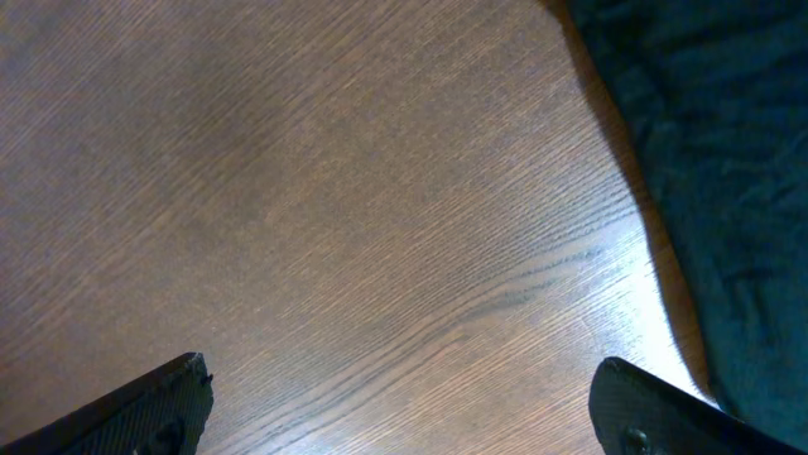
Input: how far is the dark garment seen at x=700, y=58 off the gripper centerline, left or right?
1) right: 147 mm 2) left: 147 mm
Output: 1
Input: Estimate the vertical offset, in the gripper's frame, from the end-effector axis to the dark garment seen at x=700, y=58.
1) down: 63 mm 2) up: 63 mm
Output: 2
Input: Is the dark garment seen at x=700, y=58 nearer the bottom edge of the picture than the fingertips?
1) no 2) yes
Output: 1
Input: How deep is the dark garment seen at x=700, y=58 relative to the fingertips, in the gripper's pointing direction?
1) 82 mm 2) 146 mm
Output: 2
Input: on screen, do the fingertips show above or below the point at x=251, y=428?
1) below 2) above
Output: 2
